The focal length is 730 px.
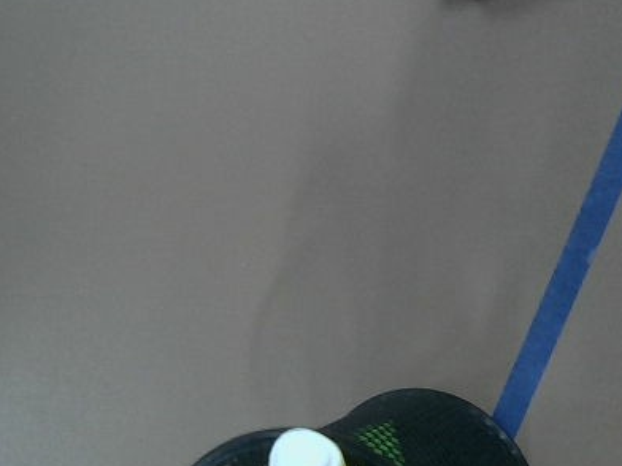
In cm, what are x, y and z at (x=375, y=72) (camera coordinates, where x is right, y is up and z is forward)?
(2.4, 5.9, 27.3)

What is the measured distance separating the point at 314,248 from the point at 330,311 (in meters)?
0.025

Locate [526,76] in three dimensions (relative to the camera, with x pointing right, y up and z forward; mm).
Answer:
(73, 53, 248)

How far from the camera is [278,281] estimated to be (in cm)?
28.6

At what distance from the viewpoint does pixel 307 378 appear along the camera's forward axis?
27.9 centimetres

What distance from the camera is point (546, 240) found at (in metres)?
0.242

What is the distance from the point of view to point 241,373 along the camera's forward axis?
292 mm

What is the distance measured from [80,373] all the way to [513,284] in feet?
0.639

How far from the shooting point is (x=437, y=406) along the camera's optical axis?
239mm

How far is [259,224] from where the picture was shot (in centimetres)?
29.1

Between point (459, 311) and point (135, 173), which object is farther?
point (135, 173)

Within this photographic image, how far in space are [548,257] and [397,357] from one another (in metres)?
0.065

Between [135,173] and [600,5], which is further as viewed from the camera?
[135,173]

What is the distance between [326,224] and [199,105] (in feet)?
0.250

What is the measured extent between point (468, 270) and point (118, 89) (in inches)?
6.81

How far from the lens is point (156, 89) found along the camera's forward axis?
0.316 m

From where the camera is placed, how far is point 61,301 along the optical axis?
0.334 metres

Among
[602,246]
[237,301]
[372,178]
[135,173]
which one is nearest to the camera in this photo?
[602,246]

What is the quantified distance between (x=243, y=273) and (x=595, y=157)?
0.139 metres

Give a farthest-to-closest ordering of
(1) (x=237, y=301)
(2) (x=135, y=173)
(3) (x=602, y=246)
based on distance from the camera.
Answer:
1. (2) (x=135, y=173)
2. (1) (x=237, y=301)
3. (3) (x=602, y=246)

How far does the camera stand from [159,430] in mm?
308

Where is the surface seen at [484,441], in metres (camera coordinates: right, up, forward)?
(0.056, -0.068, 0.231)

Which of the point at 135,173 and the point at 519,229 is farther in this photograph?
the point at 135,173
